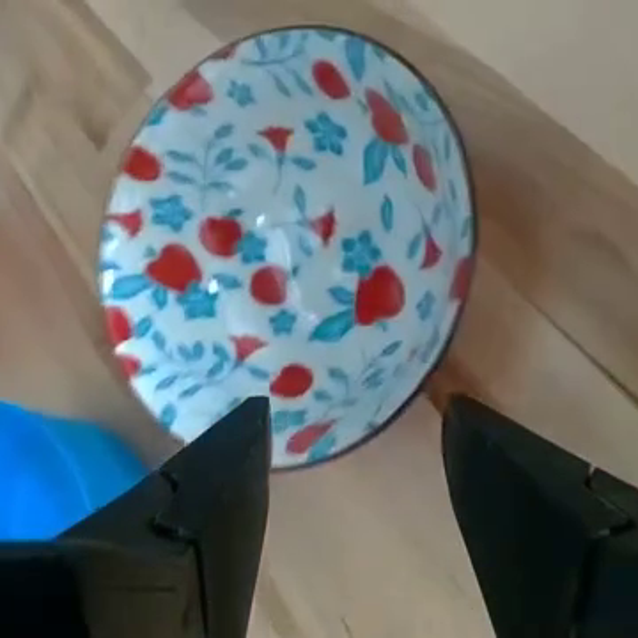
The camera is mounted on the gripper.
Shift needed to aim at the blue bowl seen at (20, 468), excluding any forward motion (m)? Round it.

left: 0.14m, down: 0.10m

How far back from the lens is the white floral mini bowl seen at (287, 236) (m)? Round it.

approx. 0.20m

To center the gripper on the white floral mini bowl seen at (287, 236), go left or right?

left

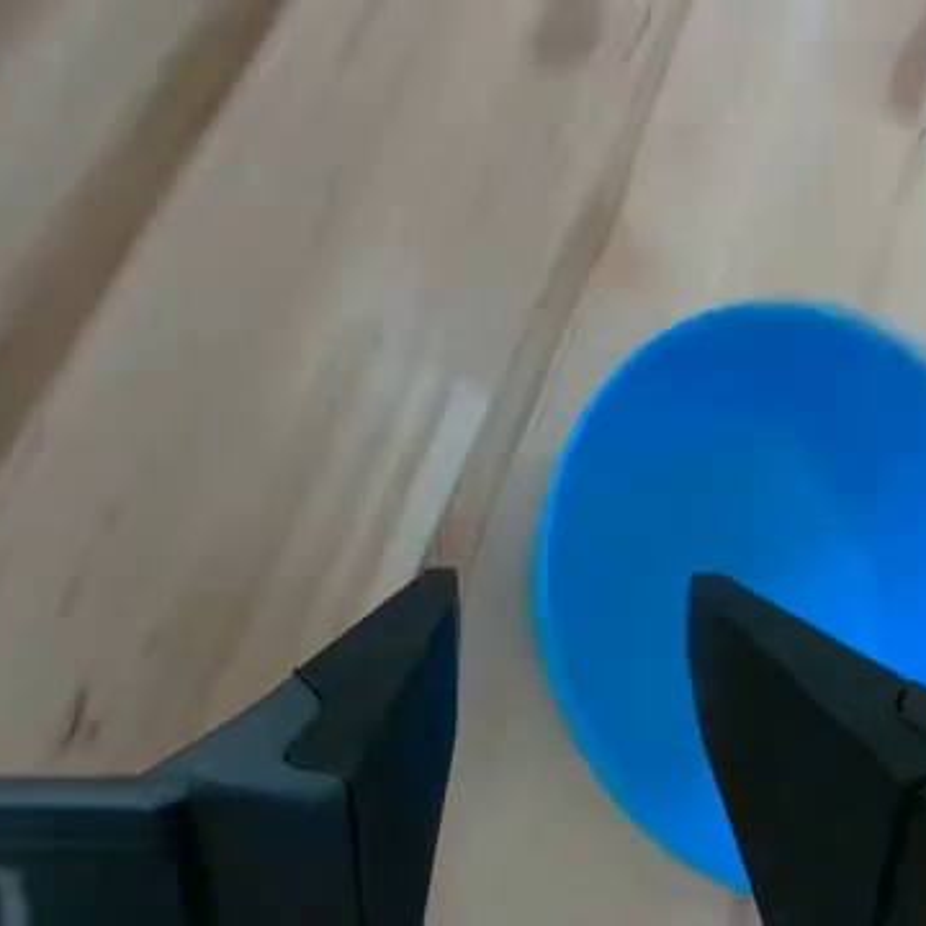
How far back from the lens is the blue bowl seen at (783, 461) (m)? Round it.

approx. 0.22m

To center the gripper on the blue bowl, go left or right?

right

